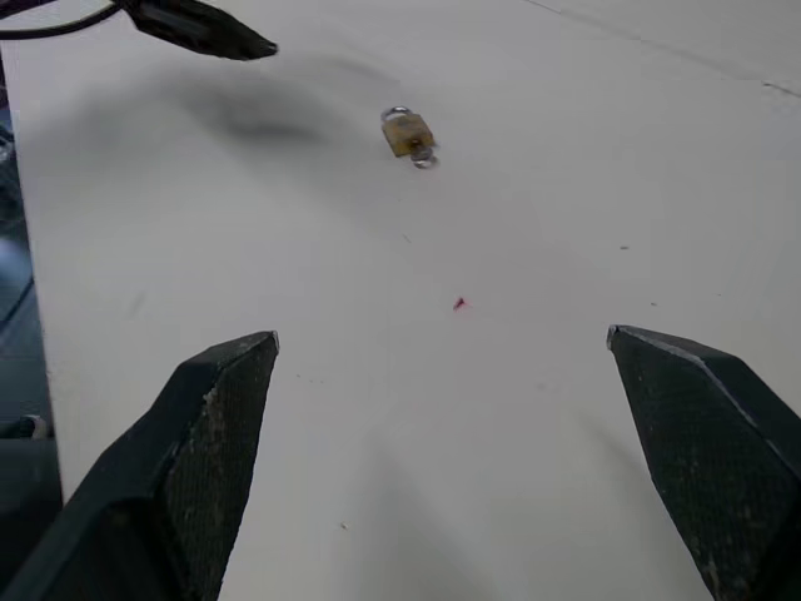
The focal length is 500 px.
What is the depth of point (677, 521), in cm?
7.8
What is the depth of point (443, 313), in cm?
20.3
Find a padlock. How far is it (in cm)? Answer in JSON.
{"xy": [409, 133], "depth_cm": 27.2}
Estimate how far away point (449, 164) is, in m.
0.263
